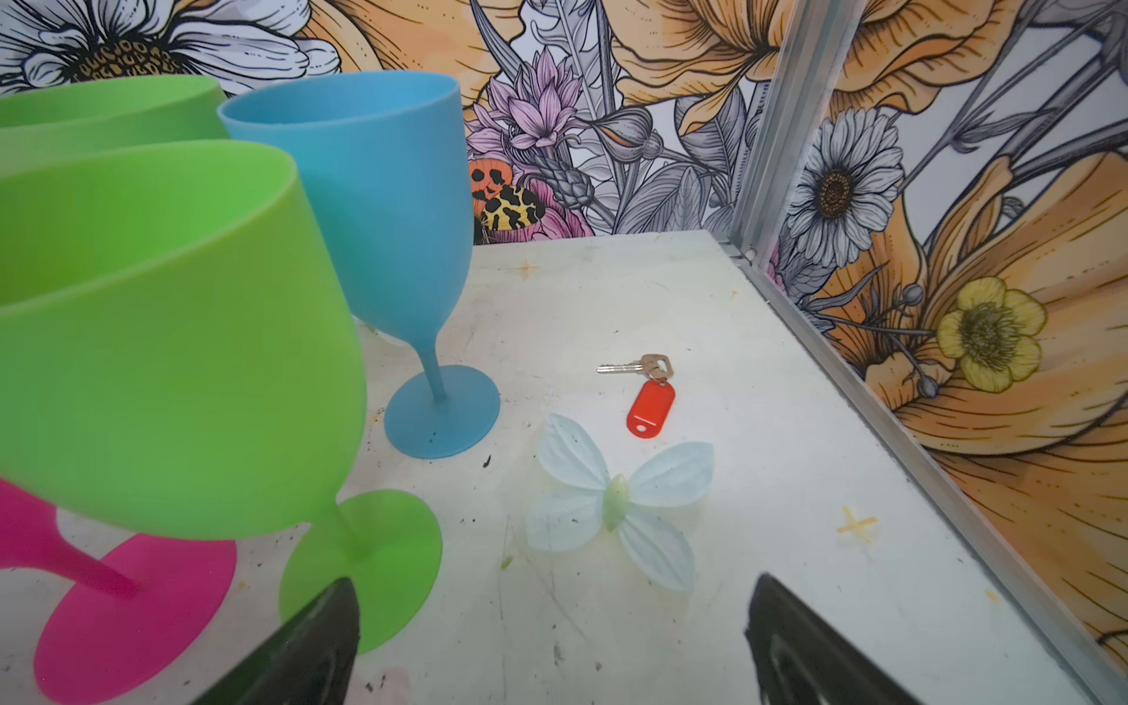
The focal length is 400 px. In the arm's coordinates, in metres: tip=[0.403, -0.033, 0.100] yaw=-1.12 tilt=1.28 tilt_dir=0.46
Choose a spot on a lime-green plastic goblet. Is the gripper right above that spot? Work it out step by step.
Lime-green plastic goblet: pixel (96, 101)
Going straight down, the gripper lands at: (562, 684)
Offset right in the image ≈ -0.201 m
Offset up in the image ≈ 0.167 m
Image right, in the arm's axes = (cos(yaw), sin(yaw)) = (cos(-1.12), sin(-1.12)) = (0.436, -0.900)
Image up, in the arm's axes = (-sin(yaw), cos(yaw)) = (0.900, 0.436)
Move = offset right × image right + offset up × image up = -0.201 × (0.436, -0.900) + 0.167 × (0.900, 0.436) = (0.063, 0.254) m
Goal = tip + move = (0.403, -0.033) + (0.063, 0.254) = (0.466, 0.221) m
Distance to move = √(0.063² + 0.254²) = 0.262 m
Lined up (within 0.02 m)? 0.262 ≥ 0.02, so no
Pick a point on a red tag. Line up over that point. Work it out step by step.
Red tag: pixel (655, 398)
Going straight down, the gripper lands at: (562, 684)
Offset right in the image ≈ 0.064 m
Offset up in the image ≈ 0.144 m
Image right, in the arm's axes = (cos(yaw), sin(yaw)) = (cos(-1.12), sin(-1.12)) = (0.436, -0.900)
Image up, in the arm's axes = (-sin(yaw), cos(yaw)) = (0.900, 0.436)
Move = offset right × image right + offset up × image up = 0.064 × (0.436, -0.900) + 0.144 × (0.900, 0.436) = (0.158, 0.005) m
Goal = tip + move = (0.403, -0.033) + (0.158, 0.005) = (0.561, -0.028) m
Distance to move = √(0.158² + 0.005²) = 0.158 m
Lined up already (within 0.02 m)? 0.158 ≥ 0.02, so no
